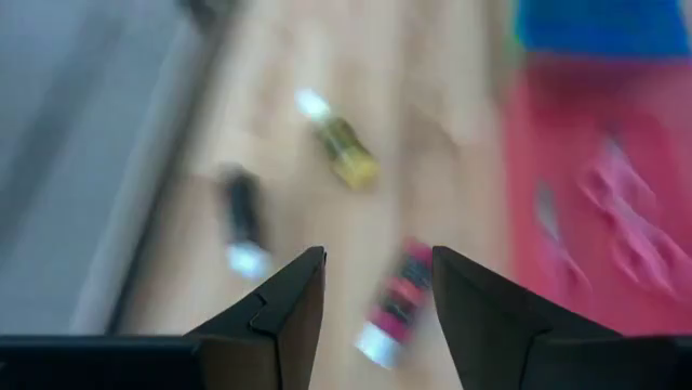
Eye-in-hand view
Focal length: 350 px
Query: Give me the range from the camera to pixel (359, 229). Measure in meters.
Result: 0.331 m
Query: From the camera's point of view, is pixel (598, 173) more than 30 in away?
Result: no
